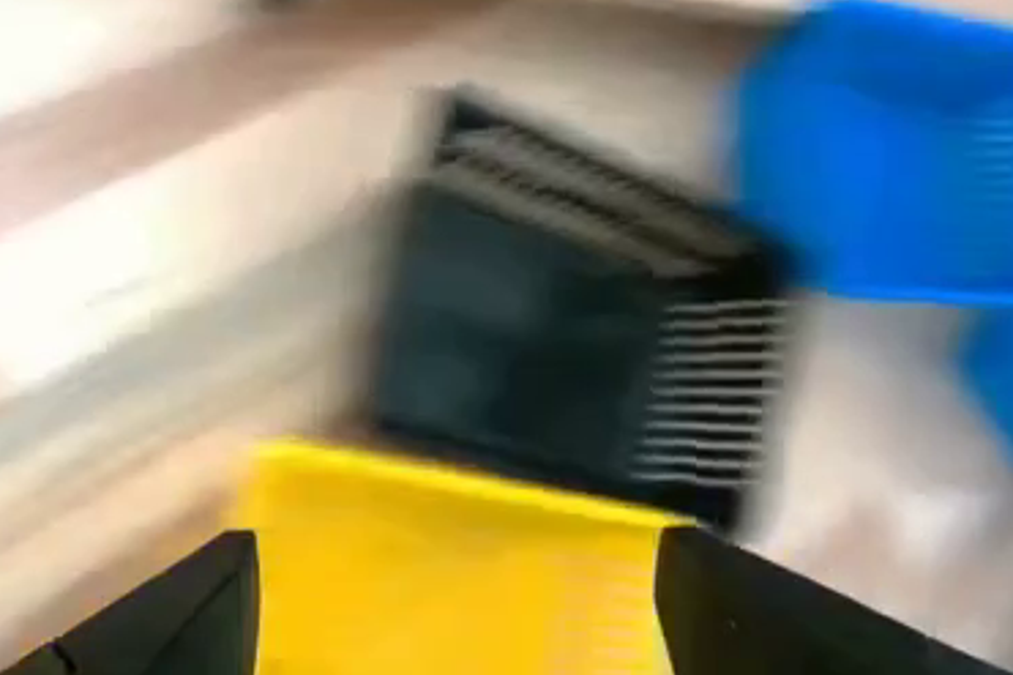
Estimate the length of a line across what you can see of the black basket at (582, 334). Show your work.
Physical size ≈ 14.8 cm
Edge pixels: (396, 262), (783, 359)
Apparent size = sqrt((783 - 396)^2 + (359 - 262)^2) = 399 px
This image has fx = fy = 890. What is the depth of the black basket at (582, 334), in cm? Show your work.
Distance from the camera = focal length * physical size / apparent size = 890 * 14.8 / 399 = 33.0 cm
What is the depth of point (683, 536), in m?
0.101
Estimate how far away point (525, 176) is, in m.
0.308
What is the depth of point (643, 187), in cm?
30.1
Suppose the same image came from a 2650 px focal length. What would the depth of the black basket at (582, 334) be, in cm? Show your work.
Distance from the camera = focal length * physical size / apparent size = 2650 * 14.8 / 399 = 98.3 cm
